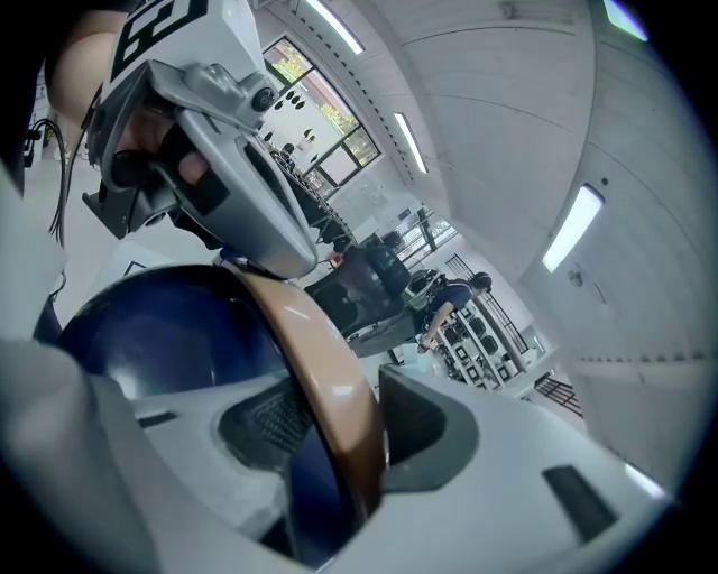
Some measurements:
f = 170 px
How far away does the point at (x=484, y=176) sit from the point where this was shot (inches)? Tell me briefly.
Relative to the camera, the point at (x=484, y=176) sits at a depth of 67 inches.
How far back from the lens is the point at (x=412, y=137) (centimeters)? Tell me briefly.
The estimated depth of the point at (x=412, y=137) from the camera is 198 centimeters.
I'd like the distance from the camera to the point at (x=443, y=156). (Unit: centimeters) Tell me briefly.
The camera sees the point at (x=443, y=156) at a depth of 212 centimeters.
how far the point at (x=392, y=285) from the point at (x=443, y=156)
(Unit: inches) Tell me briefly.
The point at (x=392, y=285) and the point at (x=443, y=156) are 105 inches apart.
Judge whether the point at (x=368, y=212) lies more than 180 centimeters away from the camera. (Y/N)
Y
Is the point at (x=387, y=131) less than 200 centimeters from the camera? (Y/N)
N
